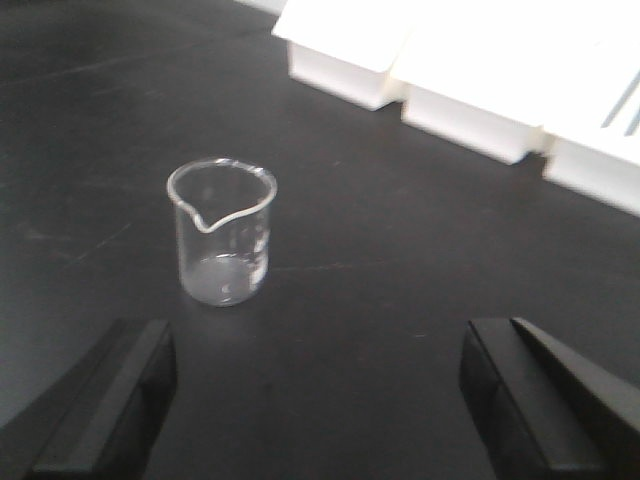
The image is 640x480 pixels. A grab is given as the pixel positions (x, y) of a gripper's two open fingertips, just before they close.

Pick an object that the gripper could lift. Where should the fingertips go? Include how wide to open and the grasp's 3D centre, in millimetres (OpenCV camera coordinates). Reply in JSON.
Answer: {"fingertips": [[151, 226], [290, 223]], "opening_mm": 80, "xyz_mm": [-56, 1, 291]}

